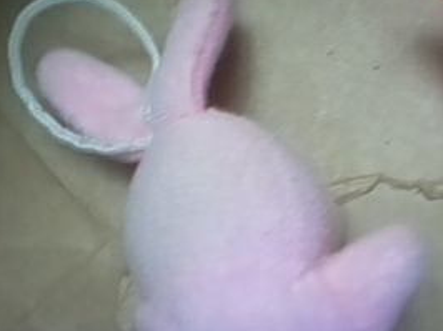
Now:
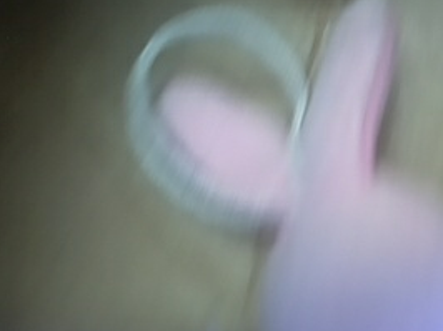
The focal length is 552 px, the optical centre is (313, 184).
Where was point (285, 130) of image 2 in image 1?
[143, 85]
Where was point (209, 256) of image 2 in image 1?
[90, 209]
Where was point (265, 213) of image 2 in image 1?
[127, 155]
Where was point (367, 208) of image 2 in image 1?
[199, 137]
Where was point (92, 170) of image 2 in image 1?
out of view
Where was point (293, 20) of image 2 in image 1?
out of view
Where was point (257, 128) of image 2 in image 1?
[121, 87]
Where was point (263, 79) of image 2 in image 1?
[128, 46]
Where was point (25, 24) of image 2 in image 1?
out of view
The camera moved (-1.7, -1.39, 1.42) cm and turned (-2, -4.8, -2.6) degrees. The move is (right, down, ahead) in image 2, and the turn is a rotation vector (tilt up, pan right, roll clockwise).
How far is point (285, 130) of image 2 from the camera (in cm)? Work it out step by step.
Same point in image 1: (143, 85)
Lens distortion: small
Without the rotation = (143, 85) rotated by (2, 4.8, 2.6) degrees = (196, 61)
Disparity in x = 196 - 285 = -89 px
Pixels from centre = 196 - 313 = -117 px
Depth = (focal length * move right - pixels from centre * move ahead) / disparity = (552 * (-1.7) - (-117) * 1.42) / (-89) = (-938.4 - (-166.14)) / (-89) = -772.26 / (-89) = 8.7 cm
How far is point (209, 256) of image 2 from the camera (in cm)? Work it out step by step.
Same point in image 1: (90, 209)
Lens distortion: small
Without the rotation = (90, 209) rotated by (2, 4.8, 2.6) degrees = (142, 180)
Disparity in y = 180 - 256 = -76 px
Pixels from centre = 180 - 184 = -4 px
Depth = (focal length * move down - pixels from centre * move ahead) / disparity = (552 * (-1.39) - (-4) * 1.42) / (-76) = (-767.28 - (-5.68)) / (-76) = -761.6 / (-76) = 10.0 cm
